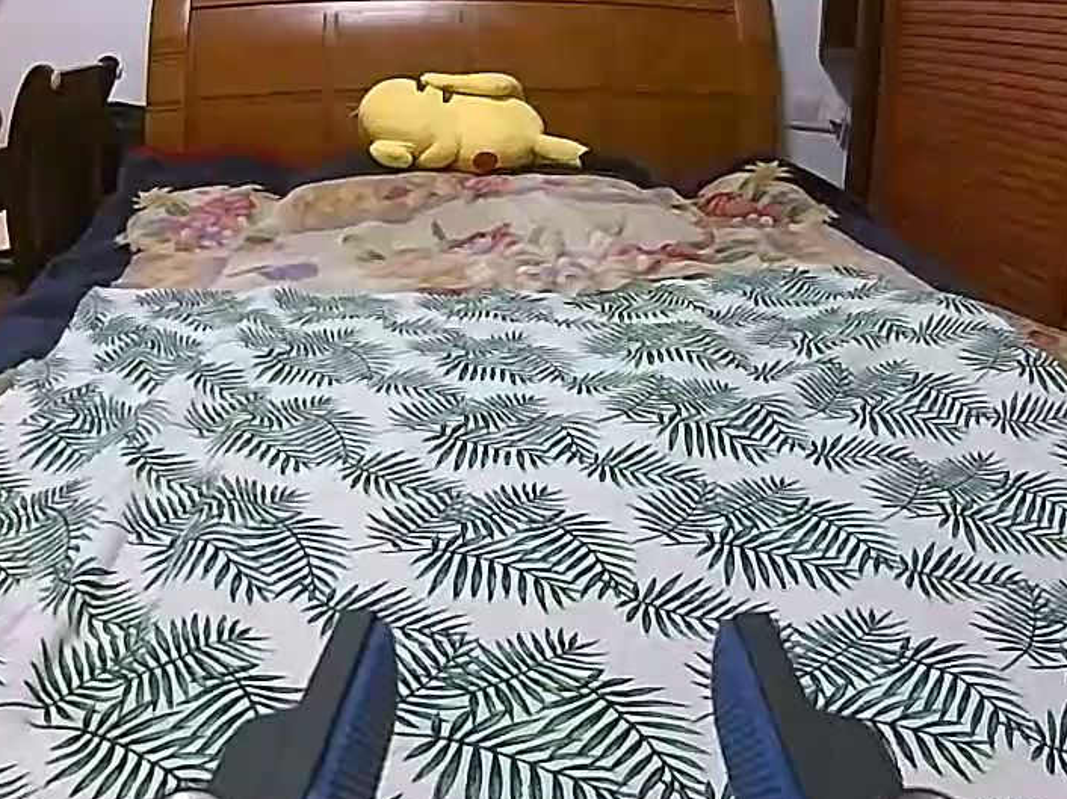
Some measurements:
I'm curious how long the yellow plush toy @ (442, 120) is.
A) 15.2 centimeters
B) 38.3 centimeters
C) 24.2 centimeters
B
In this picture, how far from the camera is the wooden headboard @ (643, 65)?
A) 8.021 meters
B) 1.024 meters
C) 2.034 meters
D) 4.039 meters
C
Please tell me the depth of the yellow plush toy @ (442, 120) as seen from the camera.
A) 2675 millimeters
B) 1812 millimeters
B
